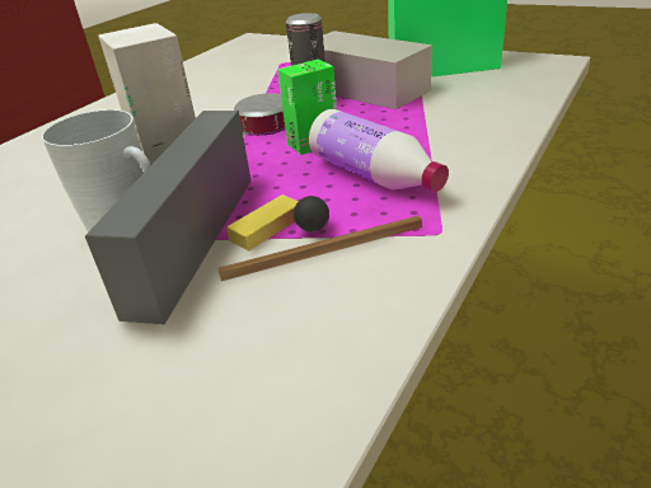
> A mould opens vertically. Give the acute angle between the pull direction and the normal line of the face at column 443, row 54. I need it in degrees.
90
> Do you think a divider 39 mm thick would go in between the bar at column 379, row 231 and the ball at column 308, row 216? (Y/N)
N
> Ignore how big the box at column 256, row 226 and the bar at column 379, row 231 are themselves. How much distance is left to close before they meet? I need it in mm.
28
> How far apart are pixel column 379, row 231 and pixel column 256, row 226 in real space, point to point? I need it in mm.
126
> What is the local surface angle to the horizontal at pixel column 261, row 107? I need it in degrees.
2
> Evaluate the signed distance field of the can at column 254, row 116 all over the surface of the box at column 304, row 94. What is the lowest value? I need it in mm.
45
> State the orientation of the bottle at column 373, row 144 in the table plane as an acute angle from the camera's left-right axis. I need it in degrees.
49
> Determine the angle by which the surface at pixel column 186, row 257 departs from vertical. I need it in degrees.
0
